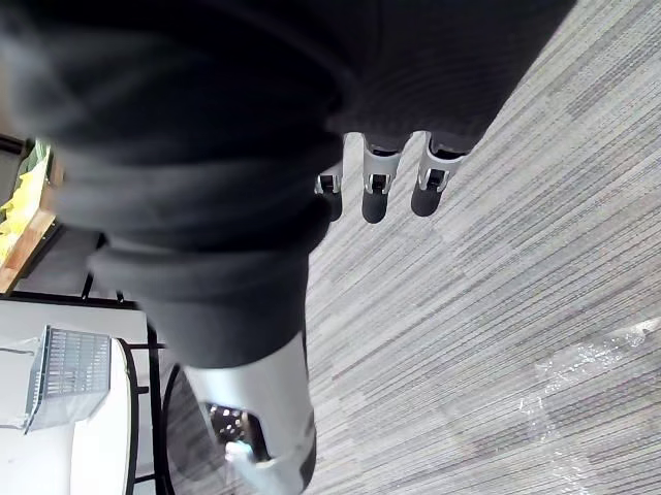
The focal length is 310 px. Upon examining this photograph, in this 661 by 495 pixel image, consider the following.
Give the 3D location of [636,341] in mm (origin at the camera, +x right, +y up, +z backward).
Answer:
(437, -114, -426)

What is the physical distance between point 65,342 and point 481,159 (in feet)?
4.448

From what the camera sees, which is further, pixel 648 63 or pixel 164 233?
pixel 648 63

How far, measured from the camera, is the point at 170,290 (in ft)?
0.172

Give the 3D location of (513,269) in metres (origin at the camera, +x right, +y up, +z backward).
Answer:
(0.334, -0.017, -0.544)

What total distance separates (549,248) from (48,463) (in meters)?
1.915

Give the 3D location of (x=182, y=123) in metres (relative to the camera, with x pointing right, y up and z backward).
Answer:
(-0.019, 0.019, -0.042)

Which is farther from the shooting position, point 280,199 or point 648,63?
point 648,63

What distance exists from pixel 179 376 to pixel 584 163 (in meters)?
1.625

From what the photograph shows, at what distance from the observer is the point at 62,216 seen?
0.053 meters

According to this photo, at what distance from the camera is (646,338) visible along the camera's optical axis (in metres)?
0.420

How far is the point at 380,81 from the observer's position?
6.2 centimetres

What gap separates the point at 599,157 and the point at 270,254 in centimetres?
63.9

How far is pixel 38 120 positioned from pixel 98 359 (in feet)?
4.392

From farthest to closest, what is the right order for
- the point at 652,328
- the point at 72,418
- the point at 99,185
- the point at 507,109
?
the point at 72,418 > the point at 507,109 > the point at 652,328 > the point at 99,185

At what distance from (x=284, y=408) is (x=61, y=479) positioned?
6.043ft

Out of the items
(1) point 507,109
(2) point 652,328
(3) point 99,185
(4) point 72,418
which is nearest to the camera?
(3) point 99,185

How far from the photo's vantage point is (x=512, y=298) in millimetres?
539

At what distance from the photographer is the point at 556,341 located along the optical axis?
0.489 metres

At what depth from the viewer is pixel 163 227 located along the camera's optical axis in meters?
0.049

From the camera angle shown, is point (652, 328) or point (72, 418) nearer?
point (652, 328)

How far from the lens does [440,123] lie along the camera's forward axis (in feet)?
0.250

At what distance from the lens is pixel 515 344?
20.75 inches
